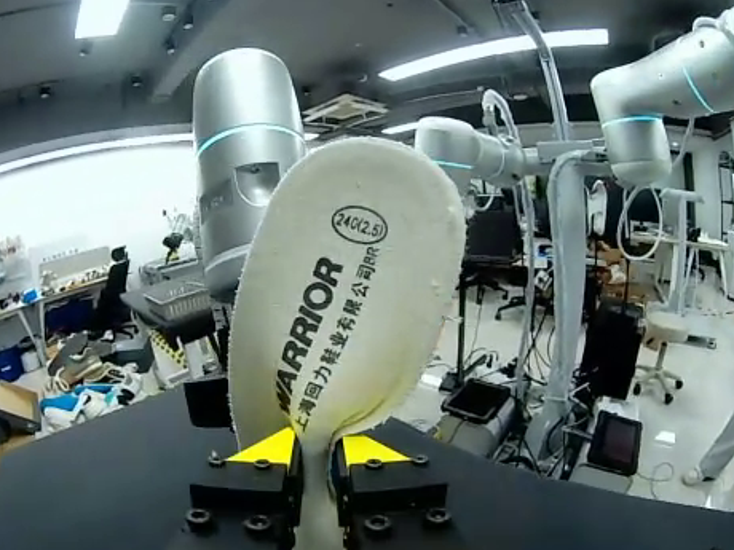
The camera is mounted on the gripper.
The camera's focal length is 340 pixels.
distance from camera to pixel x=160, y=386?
The depth is 1.98 meters.
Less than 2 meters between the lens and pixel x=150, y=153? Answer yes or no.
No.
